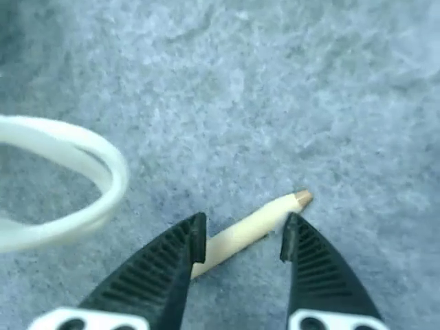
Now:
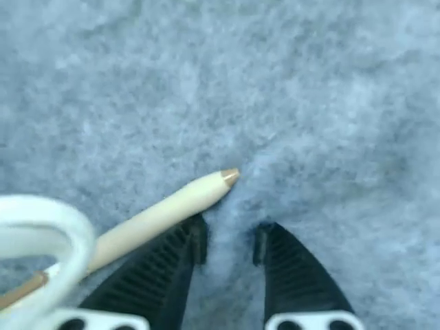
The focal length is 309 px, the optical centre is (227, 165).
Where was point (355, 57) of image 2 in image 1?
[386, 74]
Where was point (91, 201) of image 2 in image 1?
[148, 175]
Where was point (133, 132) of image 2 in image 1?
[188, 121]
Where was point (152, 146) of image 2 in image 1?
[202, 134]
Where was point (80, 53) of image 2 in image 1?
[161, 55]
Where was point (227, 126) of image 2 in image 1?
[265, 126]
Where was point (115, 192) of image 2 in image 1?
[166, 170]
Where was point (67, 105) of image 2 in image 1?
[145, 94]
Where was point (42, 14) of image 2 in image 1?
[142, 24]
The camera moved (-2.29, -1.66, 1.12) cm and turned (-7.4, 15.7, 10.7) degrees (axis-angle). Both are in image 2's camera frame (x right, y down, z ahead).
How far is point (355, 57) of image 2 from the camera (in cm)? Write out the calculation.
Same point in image 1: (386, 74)
Lens distortion: small
With the camera's turn undone = (386, 74) rotated by (7.4, -15.7, -10.7) degrees = (274, 19)
Shift in x = 274 - 355 = -81 px
Pixels from centre = 274 - 227 = 47 px
Depth = (focal length * move right - pixels from centre * move ahead) / shift = (309 * (-2.29) - 47 * 1.12) / (-81) = (-707.61 - 52.64) / (-81) = -760.25 / (-81) = 9.4 cm
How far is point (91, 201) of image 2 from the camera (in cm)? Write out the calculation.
Same point in image 1: (148, 175)
Lens distortion: small
With the camera's turn undone = (148, 175) rotated by (7.4, -15.7, -10.7) degrees = (48, 159)
Shift in x = 48 - 91 = -43 px
Pixels from centre = 48 - 227 = -179 px
Depth = (focal length * move right - pixels from centre * move ahead) / shift = (309 * (-2.29) - (-179) * 1.12) / (-43) = (-707.61 - (-200.48)) / (-43) = -507.13 / (-43) = 11.8 cm
